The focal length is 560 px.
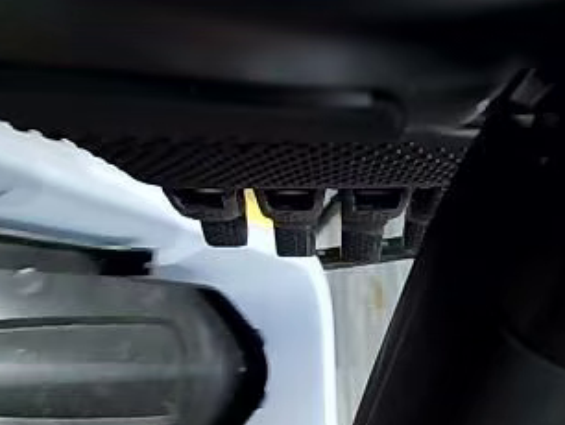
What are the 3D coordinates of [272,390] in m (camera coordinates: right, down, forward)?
(-0.010, 0.147, 0.445)

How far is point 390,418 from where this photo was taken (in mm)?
63

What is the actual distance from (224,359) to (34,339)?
0.150 m

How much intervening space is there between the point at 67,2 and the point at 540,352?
0.172 ft

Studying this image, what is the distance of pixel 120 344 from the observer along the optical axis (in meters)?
0.351

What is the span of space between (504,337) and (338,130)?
0.028 metres

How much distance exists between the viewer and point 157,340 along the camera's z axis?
0.374 m

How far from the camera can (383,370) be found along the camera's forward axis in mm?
68

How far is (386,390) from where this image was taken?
6.5 cm

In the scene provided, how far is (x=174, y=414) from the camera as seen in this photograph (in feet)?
1.233

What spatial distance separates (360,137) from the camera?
6.5 cm

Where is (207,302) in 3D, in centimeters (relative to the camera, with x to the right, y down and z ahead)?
(-5.6, 6.8, 41.8)

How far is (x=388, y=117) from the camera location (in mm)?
60

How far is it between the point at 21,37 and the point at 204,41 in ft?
0.057

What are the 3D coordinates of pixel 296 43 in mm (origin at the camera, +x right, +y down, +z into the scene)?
(1, -15, 53)

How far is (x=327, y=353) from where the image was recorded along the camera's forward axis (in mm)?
444

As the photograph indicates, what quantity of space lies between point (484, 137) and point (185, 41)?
31 millimetres

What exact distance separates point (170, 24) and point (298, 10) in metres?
0.011
